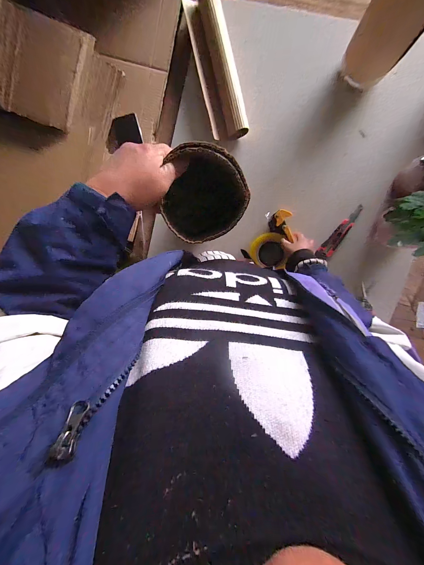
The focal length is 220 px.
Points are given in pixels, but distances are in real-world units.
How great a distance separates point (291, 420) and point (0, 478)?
156mm

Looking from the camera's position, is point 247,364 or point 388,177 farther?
point 388,177

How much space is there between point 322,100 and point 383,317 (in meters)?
0.67

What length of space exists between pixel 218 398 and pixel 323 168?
0.79 m

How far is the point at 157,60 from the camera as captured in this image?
0.65 meters

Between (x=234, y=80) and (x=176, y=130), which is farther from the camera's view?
(x=176, y=130)

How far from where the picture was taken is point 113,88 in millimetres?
620

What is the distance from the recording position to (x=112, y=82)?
614 millimetres

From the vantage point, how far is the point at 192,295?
0.716 feet

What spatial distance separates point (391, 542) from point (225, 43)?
0.94 m

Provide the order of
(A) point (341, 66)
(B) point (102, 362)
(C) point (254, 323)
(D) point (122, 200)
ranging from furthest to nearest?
(A) point (341, 66)
(D) point (122, 200)
(C) point (254, 323)
(B) point (102, 362)

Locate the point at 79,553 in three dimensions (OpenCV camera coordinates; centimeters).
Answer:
(-5.9, 12.1, 9.7)

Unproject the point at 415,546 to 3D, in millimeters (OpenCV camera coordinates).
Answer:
(102, 133, 109)

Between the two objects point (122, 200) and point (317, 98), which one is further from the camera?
point (317, 98)

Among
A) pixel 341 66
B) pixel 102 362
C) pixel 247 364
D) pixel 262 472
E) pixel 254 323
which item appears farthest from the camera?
pixel 341 66

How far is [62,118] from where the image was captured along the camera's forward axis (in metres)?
0.57

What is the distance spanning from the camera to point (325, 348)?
7.27 inches

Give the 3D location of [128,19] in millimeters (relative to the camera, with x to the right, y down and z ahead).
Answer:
(-234, -741, 613)

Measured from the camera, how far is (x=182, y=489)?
0.372 ft

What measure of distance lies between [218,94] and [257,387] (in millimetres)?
807

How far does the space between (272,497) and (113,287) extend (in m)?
0.17

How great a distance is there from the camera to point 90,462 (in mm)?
116

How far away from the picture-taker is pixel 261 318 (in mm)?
215
